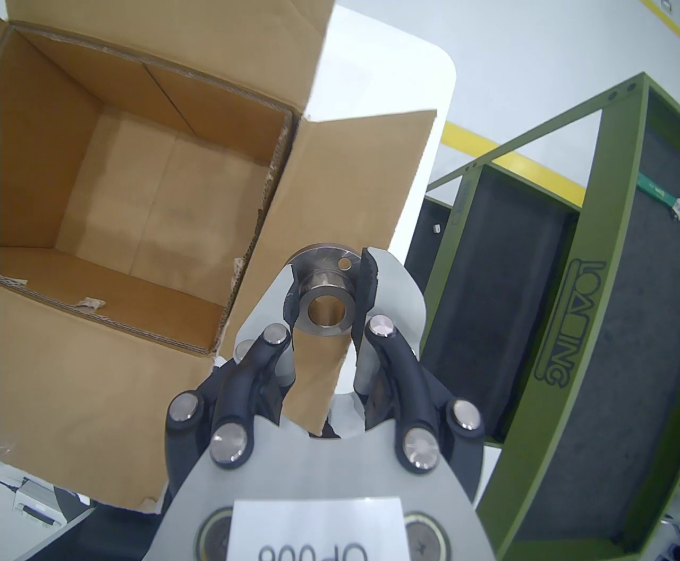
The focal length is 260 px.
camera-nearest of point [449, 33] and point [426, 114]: Point [426, 114]
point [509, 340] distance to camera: 66.3 centimeters
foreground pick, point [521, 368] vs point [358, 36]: Point [358, 36]
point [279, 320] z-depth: 9.7 centimeters
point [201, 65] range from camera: 20.6 centimeters
